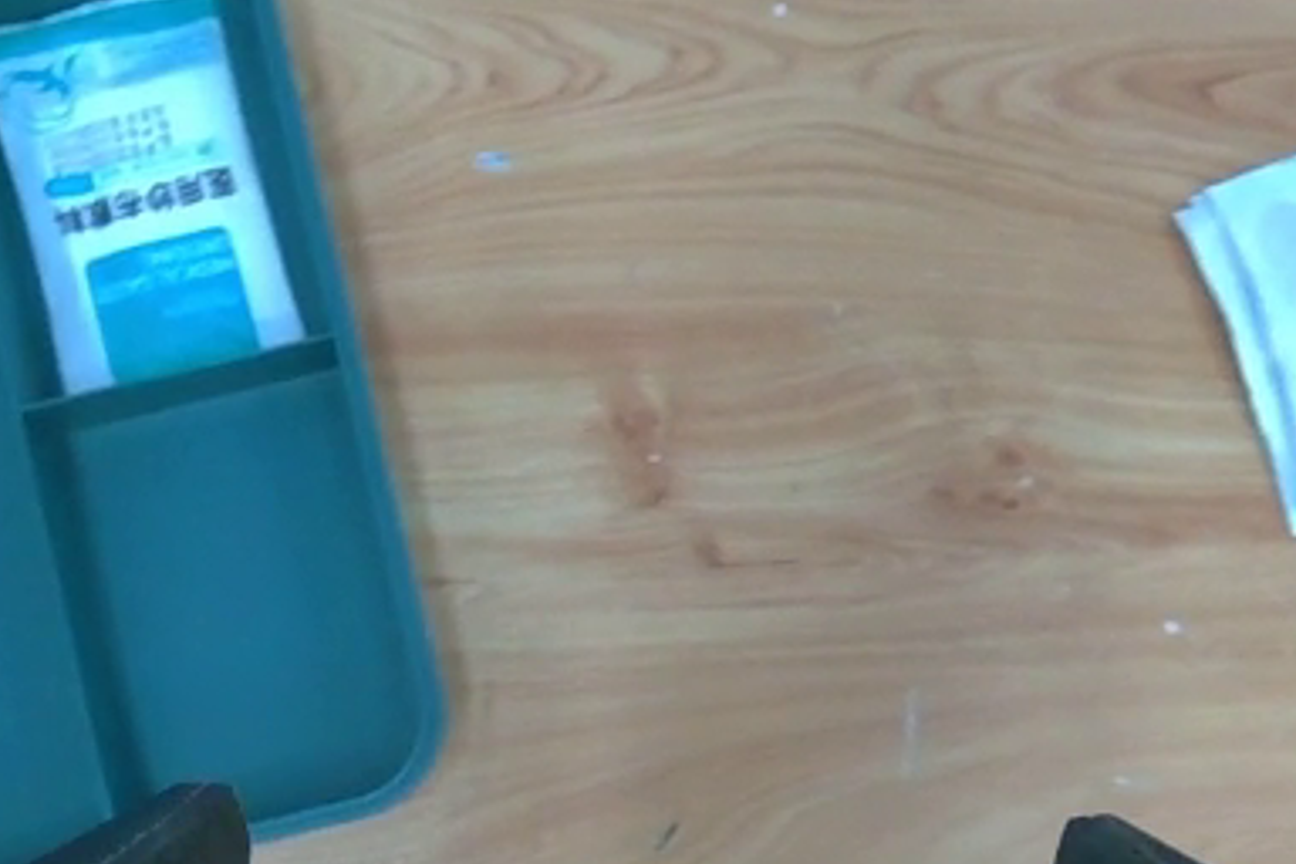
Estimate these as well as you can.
A person stands in front of the camera, facing it. Which of their hands, left or right, is nearer to the white-and-blue sachet seen at 129,183?
a. right b. left

a

If I pad the canvas so the white-and-blue sachet seen at 129,183 ends up centred, which side needs the extra padding, right or left?
a. left b. right

a

